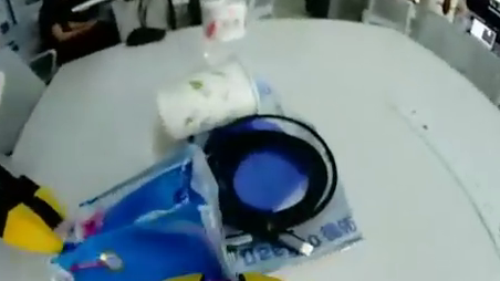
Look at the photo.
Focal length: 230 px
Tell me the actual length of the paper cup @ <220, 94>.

8.5 cm.

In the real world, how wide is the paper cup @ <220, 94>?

4.9 cm.

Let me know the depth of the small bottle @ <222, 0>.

22.9 cm.

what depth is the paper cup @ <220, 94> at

18.7 cm.

